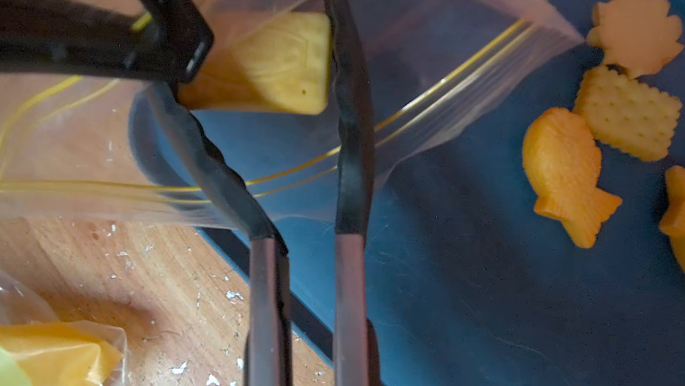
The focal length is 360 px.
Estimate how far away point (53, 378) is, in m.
0.16
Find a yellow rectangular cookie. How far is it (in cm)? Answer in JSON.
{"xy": [630, 113], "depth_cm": 18.3}
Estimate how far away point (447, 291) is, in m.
0.18
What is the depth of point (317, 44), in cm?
10.7
